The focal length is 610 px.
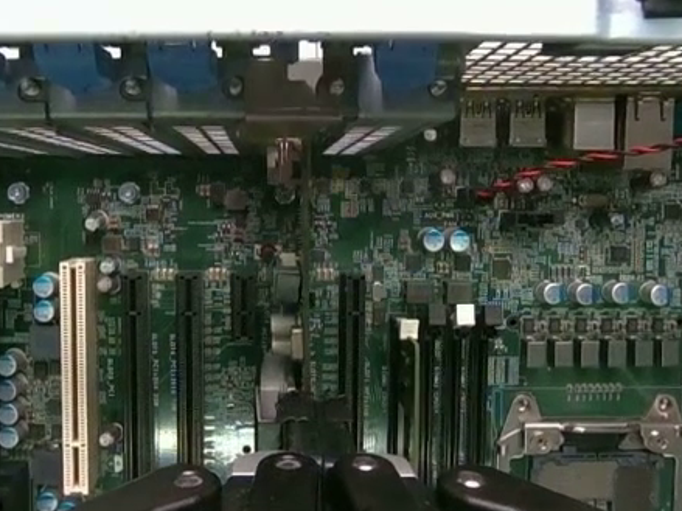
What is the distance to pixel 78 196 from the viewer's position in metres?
0.221

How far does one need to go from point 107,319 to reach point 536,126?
0.563 feet

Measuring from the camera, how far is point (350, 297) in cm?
22.8

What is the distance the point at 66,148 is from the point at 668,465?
254 mm

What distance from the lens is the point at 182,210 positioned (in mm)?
226

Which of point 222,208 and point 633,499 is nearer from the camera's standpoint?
point 222,208

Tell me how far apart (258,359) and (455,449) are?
0.083 m

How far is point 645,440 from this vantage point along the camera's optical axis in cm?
24.9

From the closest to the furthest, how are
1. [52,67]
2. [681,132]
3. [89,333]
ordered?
[52,67]
[89,333]
[681,132]

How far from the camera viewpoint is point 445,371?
9.40 inches

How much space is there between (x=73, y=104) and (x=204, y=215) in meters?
0.112

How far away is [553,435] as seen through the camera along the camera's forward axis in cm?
24.6

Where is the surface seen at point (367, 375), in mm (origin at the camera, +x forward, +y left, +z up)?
(238, -10, -45)

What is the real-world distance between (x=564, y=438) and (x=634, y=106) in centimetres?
12.7

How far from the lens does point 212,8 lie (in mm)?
78

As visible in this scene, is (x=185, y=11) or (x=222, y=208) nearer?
(x=185, y=11)

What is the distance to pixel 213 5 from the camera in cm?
7.8

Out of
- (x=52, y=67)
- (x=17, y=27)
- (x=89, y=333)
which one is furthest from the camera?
(x=89, y=333)

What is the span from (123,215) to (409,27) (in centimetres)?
16.9

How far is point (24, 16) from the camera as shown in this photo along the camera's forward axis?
7.5 cm

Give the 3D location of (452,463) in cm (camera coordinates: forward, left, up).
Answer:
(24.4, -4.2, -8.0)

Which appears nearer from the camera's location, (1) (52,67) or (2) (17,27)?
(2) (17,27)

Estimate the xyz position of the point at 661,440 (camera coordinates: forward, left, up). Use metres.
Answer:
(0.249, -0.122, -0.071)
